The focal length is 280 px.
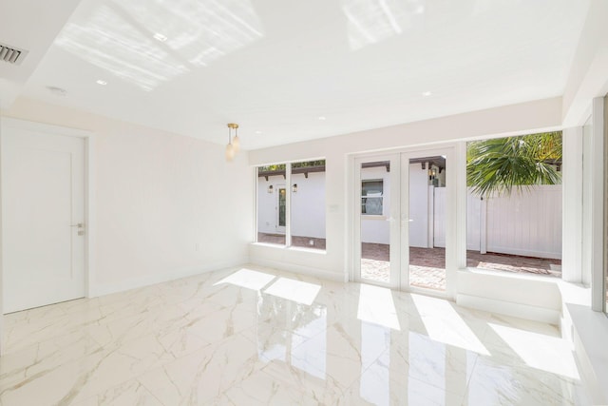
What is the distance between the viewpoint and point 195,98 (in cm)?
321

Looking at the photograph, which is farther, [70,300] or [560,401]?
[70,300]

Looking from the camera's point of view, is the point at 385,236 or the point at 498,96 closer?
the point at 498,96

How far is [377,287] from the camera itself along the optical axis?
4469mm

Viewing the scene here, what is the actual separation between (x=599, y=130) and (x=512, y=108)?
1220 mm

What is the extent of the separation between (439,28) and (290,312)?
317 cm

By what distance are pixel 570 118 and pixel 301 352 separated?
11.6 feet

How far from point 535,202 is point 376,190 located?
80.2 inches

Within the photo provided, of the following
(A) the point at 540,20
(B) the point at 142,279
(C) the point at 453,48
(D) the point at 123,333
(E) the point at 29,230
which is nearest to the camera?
(A) the point at 540,20

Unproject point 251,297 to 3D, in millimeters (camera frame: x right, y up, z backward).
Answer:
(-751, -1339, -3979)

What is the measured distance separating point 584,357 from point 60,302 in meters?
5.39

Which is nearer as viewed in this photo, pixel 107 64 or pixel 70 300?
pixel 107 64

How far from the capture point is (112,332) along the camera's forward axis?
2873 mm

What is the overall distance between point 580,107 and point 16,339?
573 cm

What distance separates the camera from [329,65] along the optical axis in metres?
2.44

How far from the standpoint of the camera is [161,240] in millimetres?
4664

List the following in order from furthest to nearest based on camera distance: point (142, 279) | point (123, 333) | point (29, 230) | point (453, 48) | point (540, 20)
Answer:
1. point (142, 279)
2. point (29, 230)
3. point (123, 333)
4. point (453, 48)
5. point (540, 20)

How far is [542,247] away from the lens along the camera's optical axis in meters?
3.45

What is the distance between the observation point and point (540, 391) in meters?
2.00

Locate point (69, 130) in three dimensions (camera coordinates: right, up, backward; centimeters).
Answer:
(-307, 95, -366)

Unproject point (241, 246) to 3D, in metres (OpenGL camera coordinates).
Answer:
(-1.34, -0.94, -6.01)

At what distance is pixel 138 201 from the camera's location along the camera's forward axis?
14.3 feet

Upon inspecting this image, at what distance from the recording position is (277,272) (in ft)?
17.5
